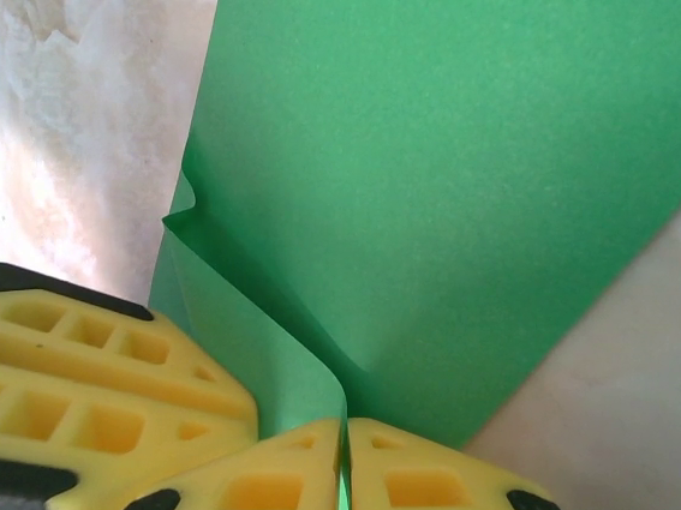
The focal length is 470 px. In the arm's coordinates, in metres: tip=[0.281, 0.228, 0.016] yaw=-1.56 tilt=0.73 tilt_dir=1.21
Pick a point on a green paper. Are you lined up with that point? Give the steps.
Green paper: at (431, 160)
Spot straight below the gripper: (366, 425)
Offset right in the picture: about 0.015 m
Offset up in the picture: about 0.054 m
Picture right, in the arm's axes = (cos(yaw), sin(yaw)) = (cos(-1.56), sin(-1.56)) = (0.011, -1.000)
Picture up, in the arm's axes = (-sin(yaw), cos(yaw)) = (1.000, 0.011)
Move = offset right * picture right + offset up * picture up = 0.015 * (0.011, -1.000) + 0.054 * (1.000, 0.011) = (0.054, -0.014) m
Goal = tip + move = (0.281, 0.228) + (0.054, -0.014) = (0.335, 0.214) m
Distance to move = sqrt(0.054^2 + (-0.014)^2) = 0.056 m
Lined up (within 0.02 m)? 0.056 >= 0.02, so no
